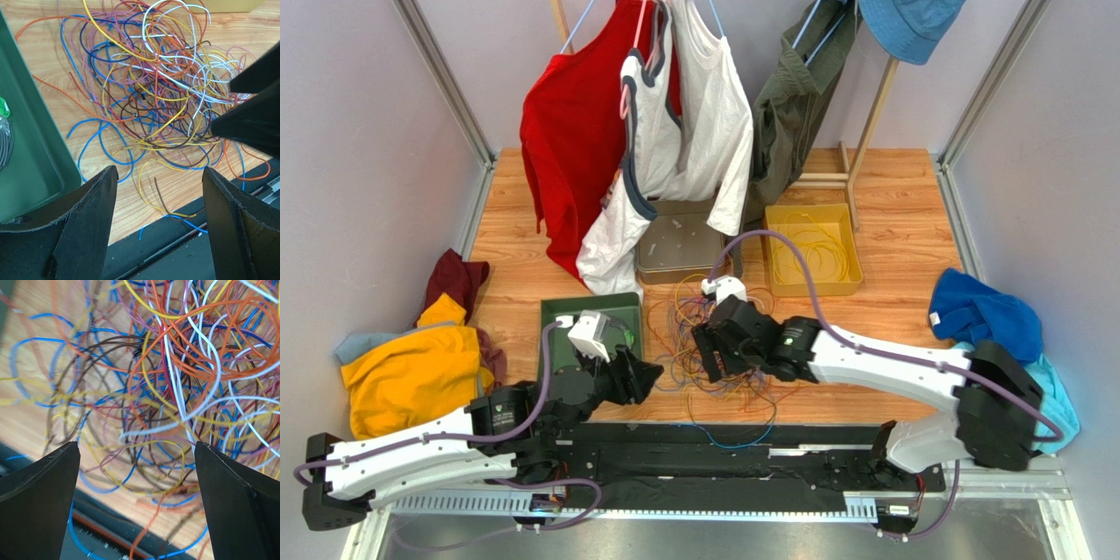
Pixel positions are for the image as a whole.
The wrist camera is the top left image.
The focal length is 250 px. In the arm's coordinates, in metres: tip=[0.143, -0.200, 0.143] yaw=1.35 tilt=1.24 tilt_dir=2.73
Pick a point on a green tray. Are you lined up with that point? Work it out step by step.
Green tray: at (34, 128)
Where the gripper would land, going straight down: (95, 195)
Error right in the picture ~ -0.068 m
Error up in the picture ~ 0.061 m
Picture right, in the arm's axes = (cos(yaw), sin(yaw)) = (cos(1.35), sin(1.35)) = (0.219, 0.976)
Picture up, in the arm's axes = (-sin(yaw), cos(yaw)) = (-0.976, 0.219)
Move = error right * picture right + error up * picture up = -0.068 * (0.219, 0.976) + 0.061 * (-0.976, 0.219) = (-0.074, -0.053) m
New position = tip + move = (0.143, -0.200) + (-0.074, -0.053) = (0.069, -0.253) m
Length of the move = sqrt((-0.074)**2 + (-0.053)**2) = 0.091 m
Lined up (within 0.02 m)? 0.091 >= 0.02, so no
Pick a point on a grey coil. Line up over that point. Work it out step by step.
Grey coil: at (5, 154)
Where the gripper would land, going straight down: (95, 195)
Error right in the picture ~ -0.087 m
Error up in the picture ~ 0.029 m
Picture right, in the arm's axes = (cos(yaw), sin(yaw)) = (cos(1.35), sin(1.35)) = (0.219, 0.976)
Picture up, in the arm's axes = (-sin(yaw), cos(yaw)) = (-0.976, 0.219)
Move = error right * picture right + error up * picture up = -0.087 * (0.219, 0.976) + 0.029 * (-0.976, 0.219) = (-0.047, -0.079) m
New position = tip + move = (0.143, -0.200) + (-0.047, -0.079) = (0.096, -0.279) m
Length of the move = sqrt((-0.047)**2 + (-0.079)**2) = 0.092 m
Lined up already (within 0.02 m)? 0.092 >= 0.02, so no
